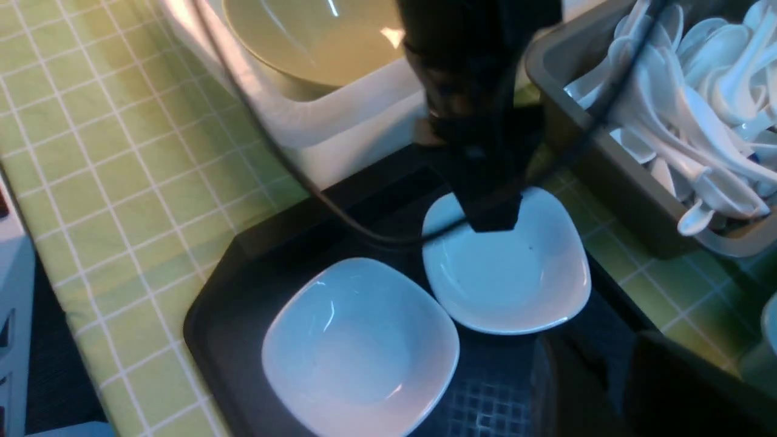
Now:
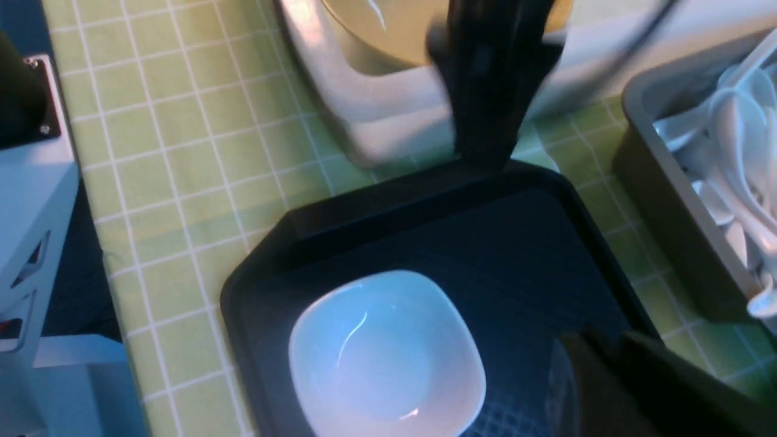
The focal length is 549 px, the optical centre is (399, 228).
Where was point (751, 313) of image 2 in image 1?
[682, 233]
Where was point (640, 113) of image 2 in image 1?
[548, 79]
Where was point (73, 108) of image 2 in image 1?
[17, 186]
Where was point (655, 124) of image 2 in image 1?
[566, 88]
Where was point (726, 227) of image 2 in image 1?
[650, 164]
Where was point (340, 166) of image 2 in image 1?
[285, 186]
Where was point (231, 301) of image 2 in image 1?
[195, 334]
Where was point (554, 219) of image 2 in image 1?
hidden
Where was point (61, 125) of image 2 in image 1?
[7, 203]
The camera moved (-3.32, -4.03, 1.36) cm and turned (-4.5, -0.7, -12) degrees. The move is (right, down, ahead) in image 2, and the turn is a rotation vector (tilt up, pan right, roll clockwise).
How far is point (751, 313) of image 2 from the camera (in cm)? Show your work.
Match in image 1: (682, 233)
Lens distortion: small
With the camera's turn undone = (682, 233) rotated by (4.5, 0.7, 12) degrees = (687, 250)
Parallax in x = 687 - 751 = -64 px
Pixels from centre = 687 - 399 = 288 px
Depth = (focal length * move right - pixels from centre * move ahead) / parallax = (549 * (-3.32) - 288 * 1.36) / (-64) = (-1822.68 - 391.68) / (-64) = -2214.36 / (-64) = 34.6 cm
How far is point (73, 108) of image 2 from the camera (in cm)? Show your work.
Match in image 1: (17, 186)
Lens distortion: small
With the camera's turn undone = (17, 186) rotated by (4.5, 0.7, 12) degrees = (43, 64)
Parallax in y = 64 - 108 = -44 px
Pixels from centre = 64 - 228 = -164 px
Depth = (focal length * move down - pixels from centre * move ahead) / parallax = (549 * (-4.03) - (-164) * 1.36) / (-44) = (-2212.47 - (-223.04)) / (-44) = -1989.43 / (-44) = 45.2 cm
